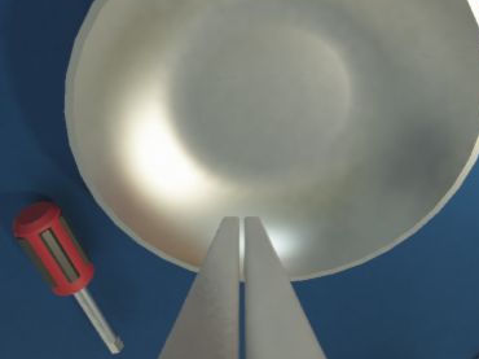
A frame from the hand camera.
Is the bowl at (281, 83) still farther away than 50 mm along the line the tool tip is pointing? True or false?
true
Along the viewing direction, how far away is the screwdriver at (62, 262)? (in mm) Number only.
204
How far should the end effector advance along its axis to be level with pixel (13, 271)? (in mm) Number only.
92
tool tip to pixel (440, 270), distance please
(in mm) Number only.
196
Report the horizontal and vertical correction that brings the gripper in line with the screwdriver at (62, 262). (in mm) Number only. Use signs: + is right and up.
-85, -85
